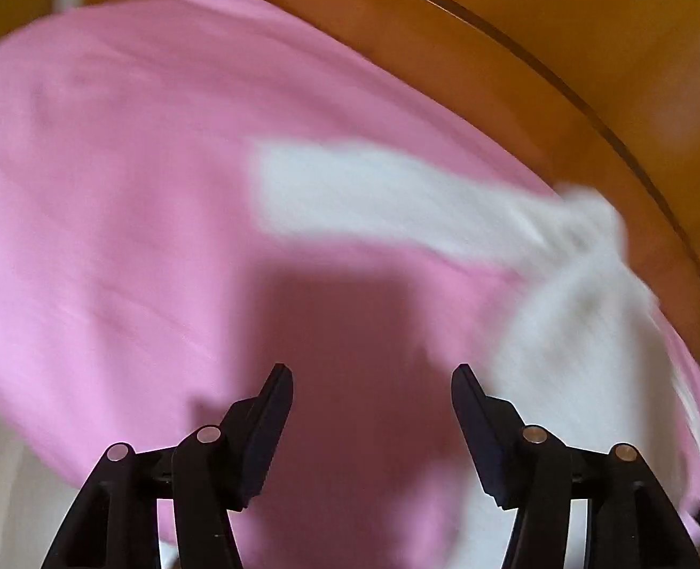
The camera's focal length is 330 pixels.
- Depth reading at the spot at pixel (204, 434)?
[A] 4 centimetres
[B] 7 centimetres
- [B] 7 centimetres
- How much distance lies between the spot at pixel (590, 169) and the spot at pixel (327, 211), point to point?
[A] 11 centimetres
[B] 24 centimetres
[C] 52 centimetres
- [C] 52 centimetres
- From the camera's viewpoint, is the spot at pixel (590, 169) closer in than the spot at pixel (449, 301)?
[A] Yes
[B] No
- [B] No
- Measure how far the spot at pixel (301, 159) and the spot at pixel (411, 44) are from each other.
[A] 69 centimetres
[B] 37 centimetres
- [B] 37 centimetres
